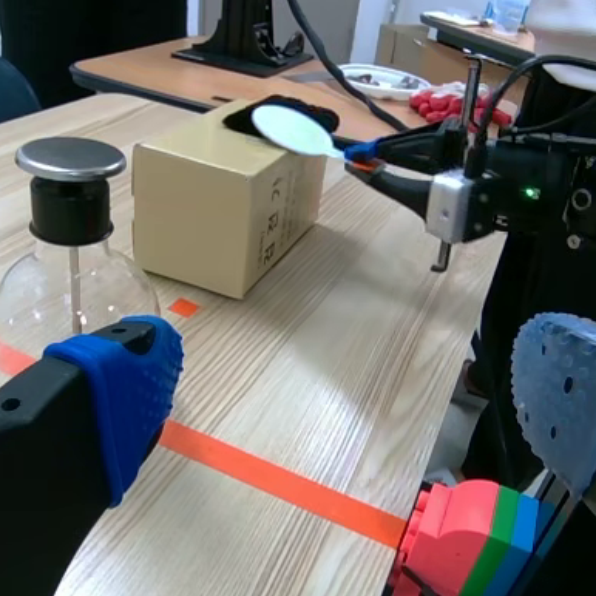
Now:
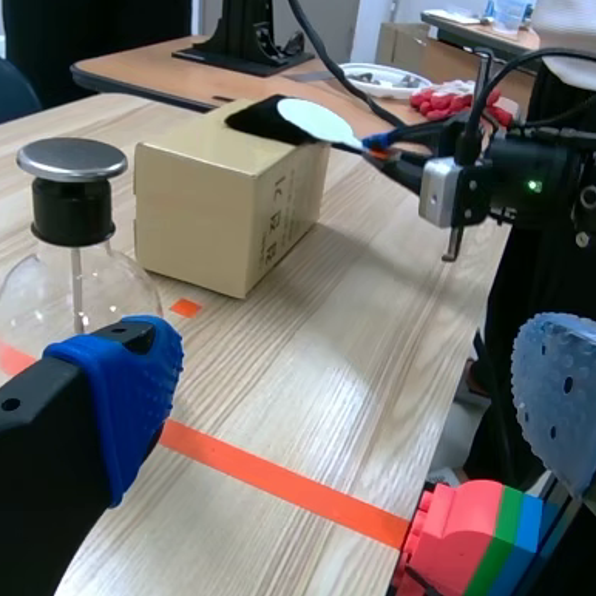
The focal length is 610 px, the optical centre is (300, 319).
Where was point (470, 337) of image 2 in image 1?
[467, 338]
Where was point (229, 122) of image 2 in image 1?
[227, 123]
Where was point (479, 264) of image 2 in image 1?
[477, 266]
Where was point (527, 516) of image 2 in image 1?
[523, 516]
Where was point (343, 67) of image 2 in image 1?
[342, 68]
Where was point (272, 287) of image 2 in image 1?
[270, 288]
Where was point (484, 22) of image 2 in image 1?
[483, 24]
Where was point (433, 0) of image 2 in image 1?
[432, 2]
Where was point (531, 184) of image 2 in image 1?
[529, 191]
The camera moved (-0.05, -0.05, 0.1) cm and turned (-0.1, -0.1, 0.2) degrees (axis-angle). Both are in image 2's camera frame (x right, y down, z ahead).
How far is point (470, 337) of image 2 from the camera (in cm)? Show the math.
Match in image 1: (467, 338)
Lens distortion: small
Without the rotation = (467, 338) rotated by (0.1, 0.1, -0.2) degrees = (468, 336)
Parallax in x = 468 - 470 = -2 px, too small to triangulate
Depth by eye ~ 47.9 cm
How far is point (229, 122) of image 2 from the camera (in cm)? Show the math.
Match in image 1: (227, 123)
Lens distortion: small
Without the rotation = (227, 123) rotated by (0.1, 0.1, -0.2) degrees = (227, 122)
Parallax in x = 227 - 229 = -2 px, too small to triangulate
Depth by eye ~ 49.7 cm
